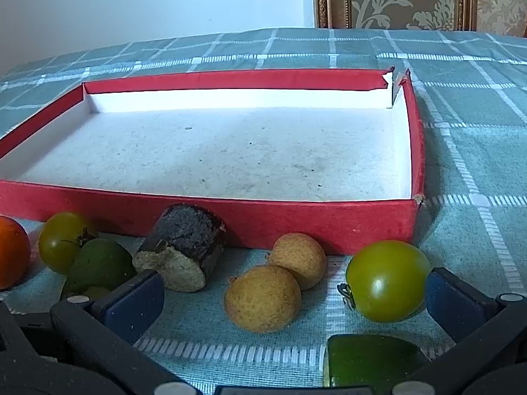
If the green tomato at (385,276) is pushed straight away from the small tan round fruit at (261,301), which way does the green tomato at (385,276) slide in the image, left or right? right
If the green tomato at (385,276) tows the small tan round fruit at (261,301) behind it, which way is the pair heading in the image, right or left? right
